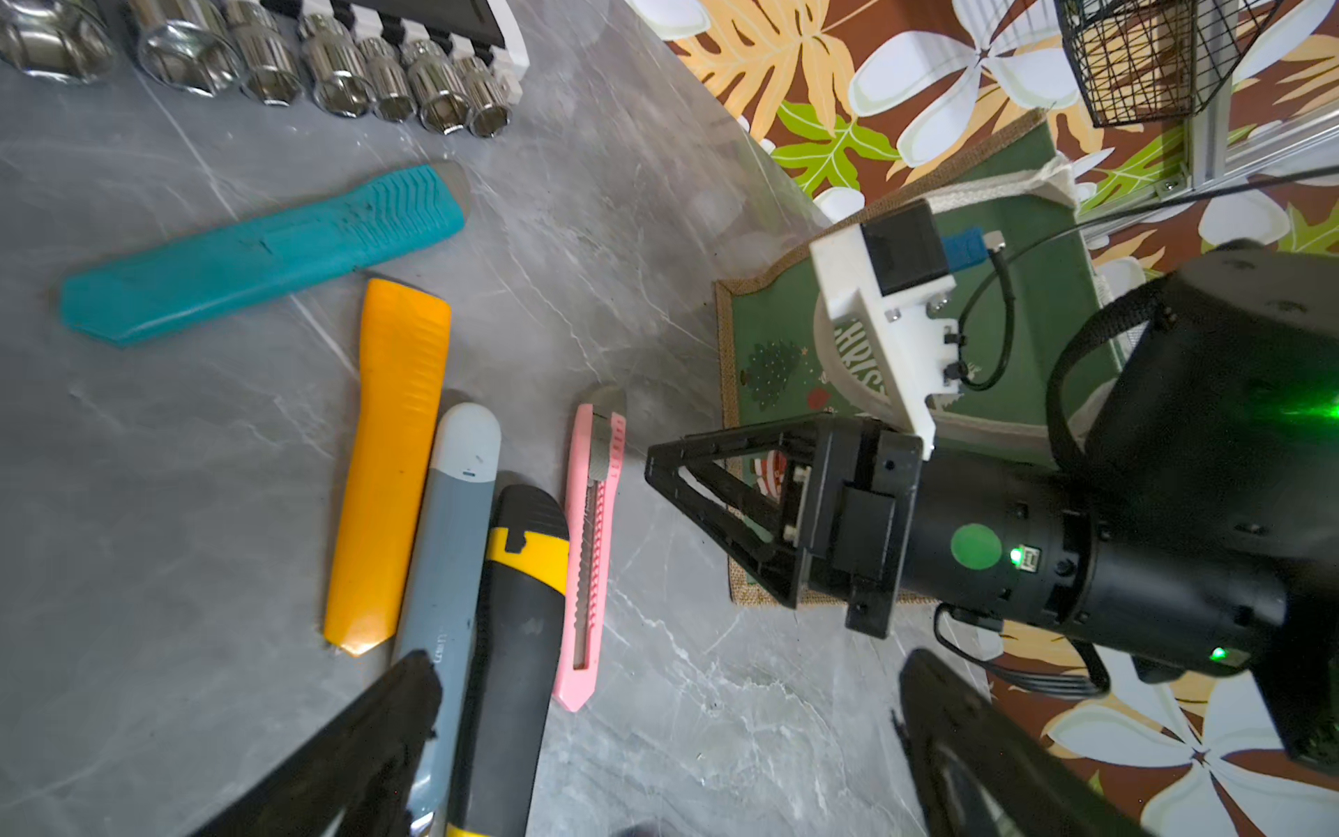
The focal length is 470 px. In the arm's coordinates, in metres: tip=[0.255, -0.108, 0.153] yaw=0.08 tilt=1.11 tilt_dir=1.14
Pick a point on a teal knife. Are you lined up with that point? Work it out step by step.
Teal knife: at (216, 271)
Going straight down, the gripper lands at: (417, 664)
Error right in the picture ≈ -0.097 m
Error up in the picture ≈ 0.119 m
Picture right, in the arm's axes = (cos(yaw), sin(yaw)) = (cos(0.08), sin(0.08)) = (0.997, 0.080)
Picture up, in the arm's axes = (-sin(yaw), cos(yaw)) = (-0.080, 0.997)
Move = error right × picture right + error up × picture up = -0.097 × (0.997, 0.080) + 0.119 × (-0.080, 0.997) = (-0.106, 0.111) m
New position = tip + move = (0.255, -0.108) + (-0.106, 0.111) = (0.149, 0.003) m
Distance to move = √((-0.106)² + 0.111²) = 0.153 m
Lined up (within 0.02 m)? 0.153 ≥ 0.02, so no
